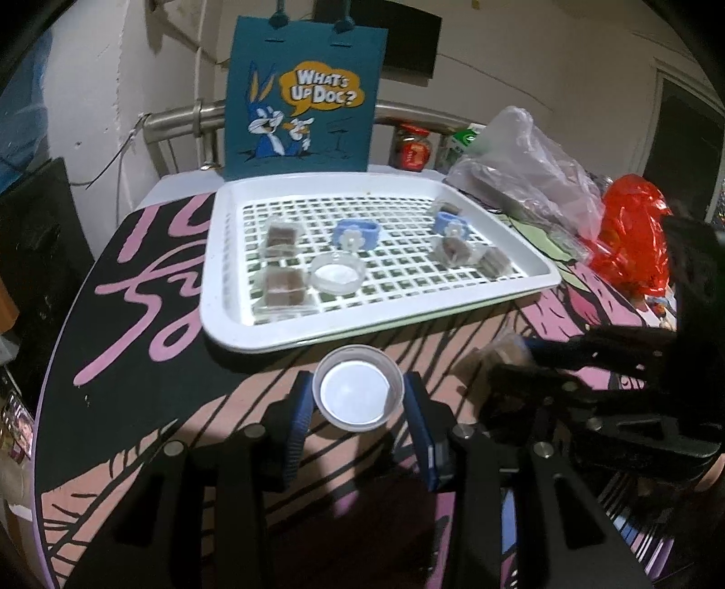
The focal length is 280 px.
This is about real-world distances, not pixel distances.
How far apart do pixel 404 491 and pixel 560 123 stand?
113.90 inches

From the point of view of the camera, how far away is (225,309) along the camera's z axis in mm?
145

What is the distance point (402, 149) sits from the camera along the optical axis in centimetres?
51.7

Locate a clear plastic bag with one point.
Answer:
[528,168]

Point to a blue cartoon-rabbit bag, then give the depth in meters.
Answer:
(302,98), 0.360 meters

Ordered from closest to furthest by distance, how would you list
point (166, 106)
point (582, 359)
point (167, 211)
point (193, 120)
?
point (582, 359) < point (167, 211) < point (193, 120) < point (166, 106)

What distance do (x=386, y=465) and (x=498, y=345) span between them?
92 mm

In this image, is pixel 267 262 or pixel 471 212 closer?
pixel 267 262

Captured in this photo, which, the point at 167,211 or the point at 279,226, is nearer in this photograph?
the point at 279,226

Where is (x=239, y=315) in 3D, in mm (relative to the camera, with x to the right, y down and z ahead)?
(-78, 6, 169)

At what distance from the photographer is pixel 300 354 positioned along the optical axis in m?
0.171

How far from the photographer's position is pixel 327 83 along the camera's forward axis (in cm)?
35.4

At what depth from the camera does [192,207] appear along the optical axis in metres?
0.297

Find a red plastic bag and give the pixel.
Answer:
(632, 236)

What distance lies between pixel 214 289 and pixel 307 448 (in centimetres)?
10.5

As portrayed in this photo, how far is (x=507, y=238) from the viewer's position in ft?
0.946

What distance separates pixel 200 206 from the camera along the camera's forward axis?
0.985 ft

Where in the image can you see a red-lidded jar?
(411, 147)

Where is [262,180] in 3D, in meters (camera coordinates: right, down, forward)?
(-0.116, -0.152, 0.297)

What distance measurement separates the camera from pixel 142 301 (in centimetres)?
17.7

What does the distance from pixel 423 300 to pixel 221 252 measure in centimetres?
14.2
